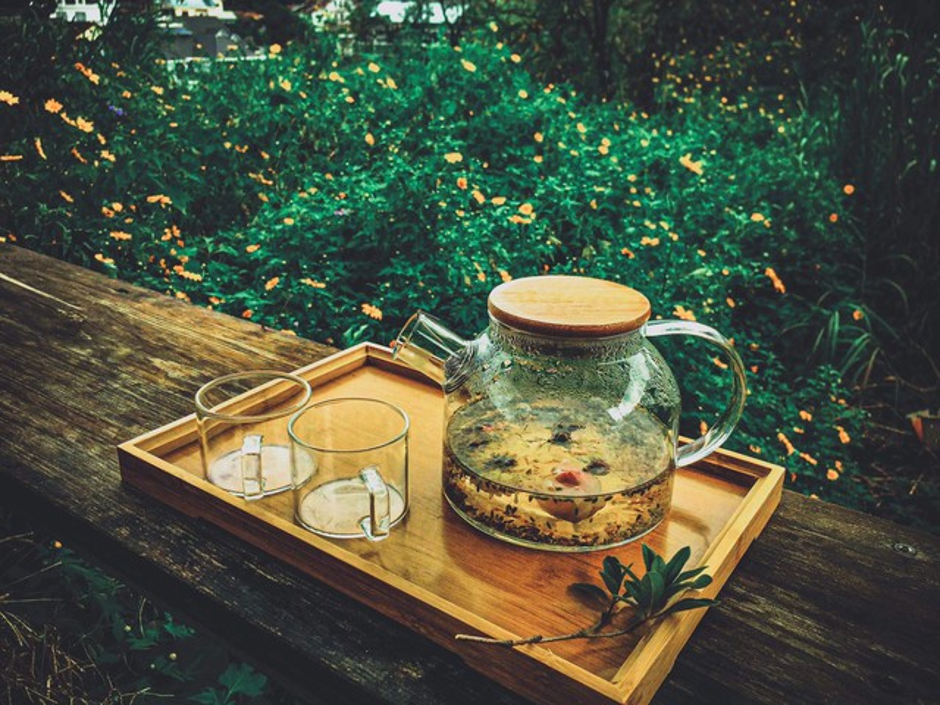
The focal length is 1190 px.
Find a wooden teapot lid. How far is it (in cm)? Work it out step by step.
Position in the image: (569, 306)
Edge pixels: (489, 301), (648, 310)
Size in pixels = sqrt((648 - 489)^2 + (310 - 301)^2) = 159 px
Actual size ≈ 9.1 cm
Depth = focal length * actual size / size in pixels = 1190 * 9.1 / 159 = 68.1 cm
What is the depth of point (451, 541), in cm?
69.2
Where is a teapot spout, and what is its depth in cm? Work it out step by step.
Position in the image: (429, 347)
Edge pixels: (401, 329), (453, 364)
Size in pixels = sqrt((453 - 401)^2 + (364 - 329)^2) = 63 px
Actual size ≈ 4.0 cm
Depth = focal length * actual size / size in pixels = 1190 * 4.0 / 63 = 75.6 cm
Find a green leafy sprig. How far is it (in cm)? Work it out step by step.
Position in the image: (629, 597)
Edge pixels: (456, 638), (705, 570)
Size in pixels = sqrt((705 - 456)^2 + (638 - 570)^2) = 258 px
Actual size ≈ 13.5 cm
Depth = focal length * actual size / size in pixels = 1190 * 13.5 / 258 = 62.3 cm
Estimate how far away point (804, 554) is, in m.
0.70
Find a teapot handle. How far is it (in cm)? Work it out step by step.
Position in the image: (736, 388)
Edge pixels: (693, 322), (718, 445)
Size in pixels = sqrt((718 - 693)^2 + (445 - 322)^2) = 126 px
Actual size ≈ 7.6 cm
Depth = focal length * actual size / size in pixels = 1190 * 7.6 / 126 = 71.8 cm
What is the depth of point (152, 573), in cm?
68.5
